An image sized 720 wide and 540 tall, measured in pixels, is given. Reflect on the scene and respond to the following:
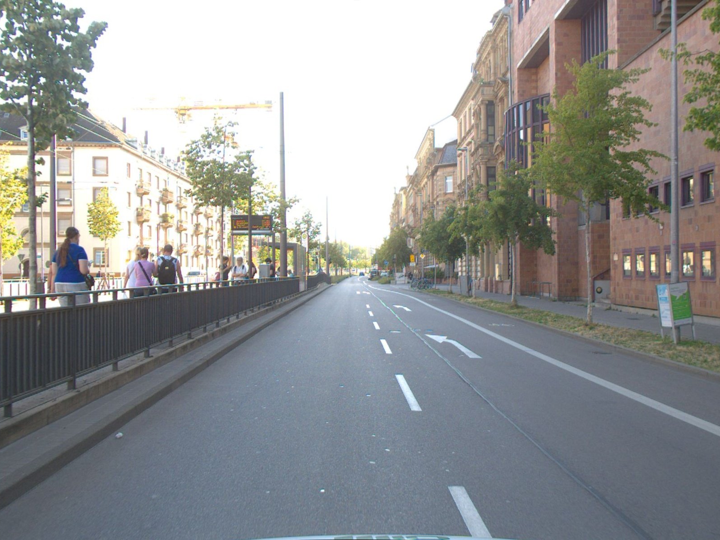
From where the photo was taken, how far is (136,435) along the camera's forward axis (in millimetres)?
6781

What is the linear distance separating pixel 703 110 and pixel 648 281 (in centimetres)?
1466

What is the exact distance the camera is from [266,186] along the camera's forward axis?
31701 mm

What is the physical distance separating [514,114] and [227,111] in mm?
21964

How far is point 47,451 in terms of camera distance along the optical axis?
18.6ft

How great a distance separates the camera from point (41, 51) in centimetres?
815

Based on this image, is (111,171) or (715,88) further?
(111,171)

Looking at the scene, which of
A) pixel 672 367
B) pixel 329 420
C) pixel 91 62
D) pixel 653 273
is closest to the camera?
pixel 329 420

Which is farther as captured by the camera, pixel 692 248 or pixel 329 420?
pixel 692 248

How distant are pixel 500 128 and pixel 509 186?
58.0 ft

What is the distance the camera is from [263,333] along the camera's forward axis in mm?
17850

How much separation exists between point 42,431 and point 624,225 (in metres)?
23.4

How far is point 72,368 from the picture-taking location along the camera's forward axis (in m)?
7.38

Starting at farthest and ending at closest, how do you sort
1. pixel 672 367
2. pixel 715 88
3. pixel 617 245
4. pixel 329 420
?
pixel 617 245 → pixel 672 367 → pixel 715 88 → pixel 329 420

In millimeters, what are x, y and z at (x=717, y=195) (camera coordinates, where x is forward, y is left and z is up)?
(19175, -9411, 1867)

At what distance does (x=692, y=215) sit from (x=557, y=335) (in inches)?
215

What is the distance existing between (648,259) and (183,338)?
16.7 meters

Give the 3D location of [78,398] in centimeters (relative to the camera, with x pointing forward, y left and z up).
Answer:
(722, 280, -123)

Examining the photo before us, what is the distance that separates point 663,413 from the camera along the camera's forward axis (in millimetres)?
8414

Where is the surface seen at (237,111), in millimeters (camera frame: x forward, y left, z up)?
(20539, 3482, 4271)

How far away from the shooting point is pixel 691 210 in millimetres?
20705

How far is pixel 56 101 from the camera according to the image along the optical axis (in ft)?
27.5

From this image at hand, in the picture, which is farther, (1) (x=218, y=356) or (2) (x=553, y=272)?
(2) (x=553, y=272)
